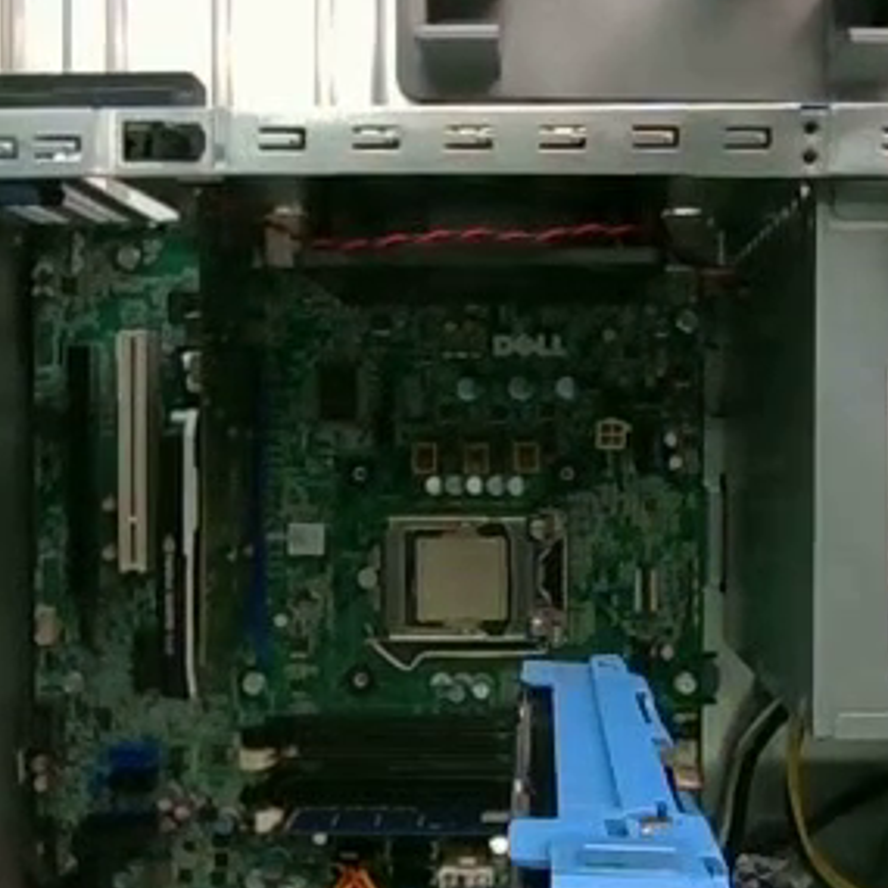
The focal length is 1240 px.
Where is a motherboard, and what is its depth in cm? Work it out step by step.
Position in the image: (331, 503)
Opposite edges: (35, 560), (705, 568)
Span in the image = √((705 − 35)² + (568 − 560)²) = 670 px
Real span ≈ 24.2 cm
Depth = focal length × real span / span in the image = 1240 × 24.2 / 670 = 44.8 cm
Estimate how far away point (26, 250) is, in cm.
44.2
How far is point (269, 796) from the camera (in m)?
0.434
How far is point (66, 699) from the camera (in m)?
0.445
